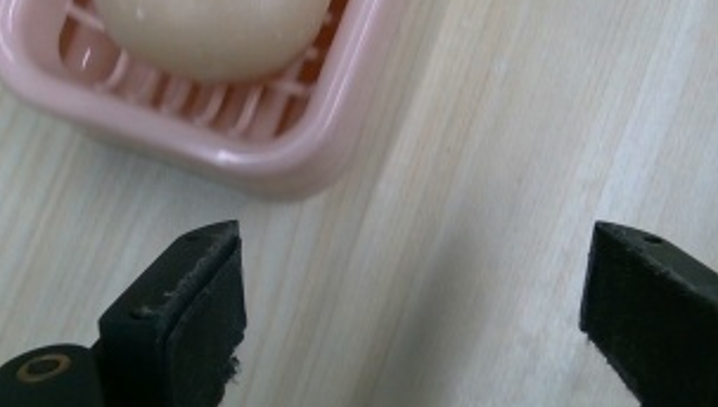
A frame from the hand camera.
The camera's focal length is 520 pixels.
Would you say the spot at (404, 57) lies more than 400 millimeters from where the camera is? (Y/N)
N
Give the depth of the spot at (572, 173) relative to the camera. (in millimetres)
142
How far does the spot at (110, 287) lie from the point of view of this shot, in millimetres?
143
What depth would a depth sensor at the camera report for the spot at (472, 313), in millimetres?
139
What's the camera depth reading for the spot at (392, 334), in millimetres?
139
Can you tell how far the spot at (598, 367) is from the camera, in millimetres?
136
